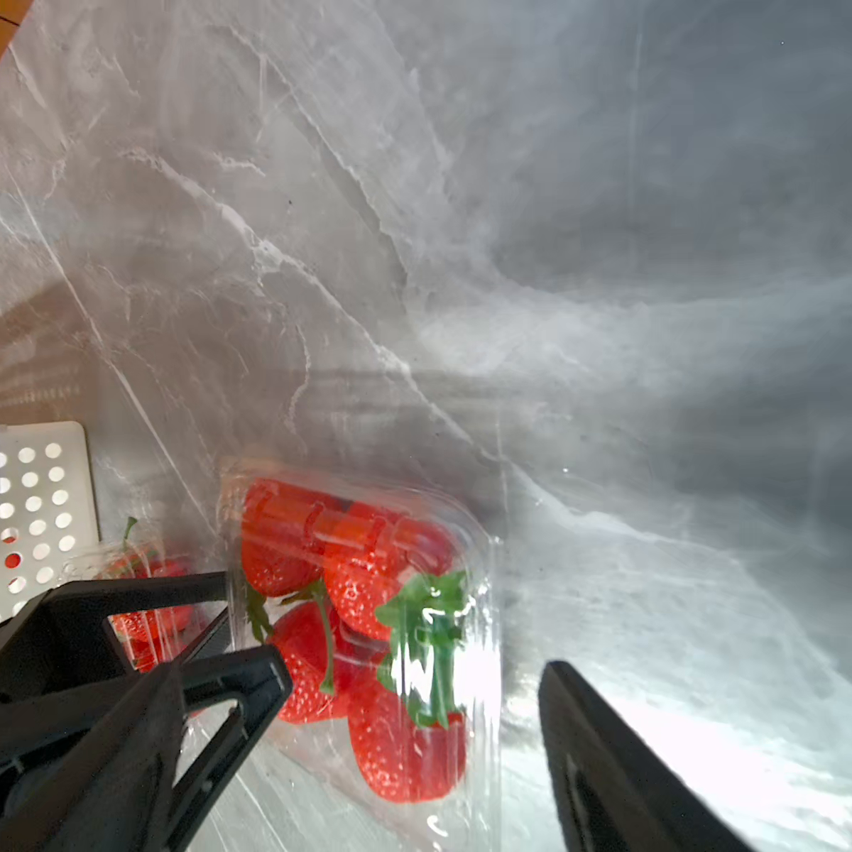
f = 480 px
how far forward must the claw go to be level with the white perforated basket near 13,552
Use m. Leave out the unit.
0.169
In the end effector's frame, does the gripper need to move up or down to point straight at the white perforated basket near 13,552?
down
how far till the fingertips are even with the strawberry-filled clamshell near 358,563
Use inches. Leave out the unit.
1.8
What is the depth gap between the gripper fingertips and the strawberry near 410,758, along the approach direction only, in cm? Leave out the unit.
2.2
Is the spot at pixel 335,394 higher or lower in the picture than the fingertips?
higher
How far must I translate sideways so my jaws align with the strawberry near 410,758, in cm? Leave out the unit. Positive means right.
+1.4
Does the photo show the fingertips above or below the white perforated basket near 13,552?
below
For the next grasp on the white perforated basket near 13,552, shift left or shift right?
left
